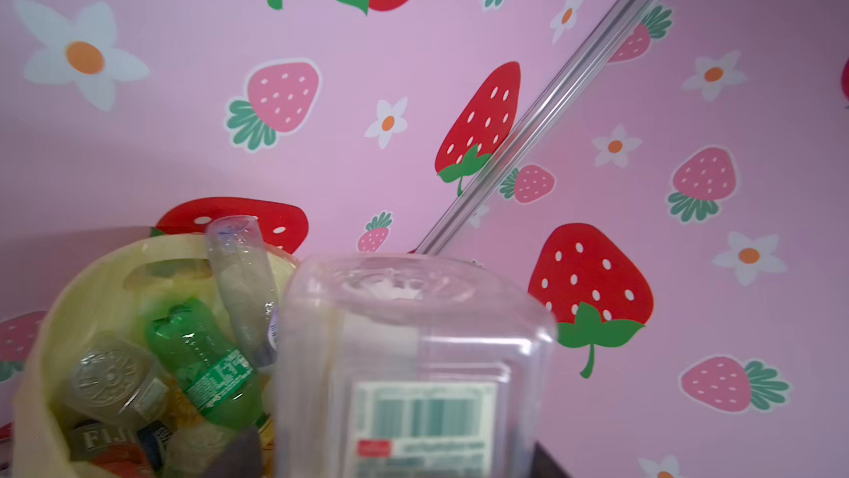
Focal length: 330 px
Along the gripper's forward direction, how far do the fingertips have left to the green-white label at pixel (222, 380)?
0.184 m
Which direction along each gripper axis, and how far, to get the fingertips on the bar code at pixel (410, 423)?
right by 0.006 m; up by 0.027 m; back by 0.014 m
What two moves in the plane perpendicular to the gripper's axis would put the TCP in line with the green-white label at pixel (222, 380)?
left by 0.158 m; down by 0.162 m
